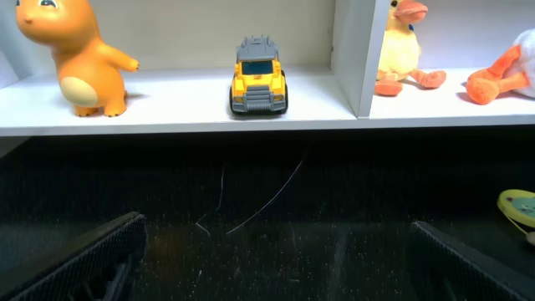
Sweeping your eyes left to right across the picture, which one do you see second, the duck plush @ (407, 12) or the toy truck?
the duck plush
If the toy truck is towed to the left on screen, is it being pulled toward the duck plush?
no
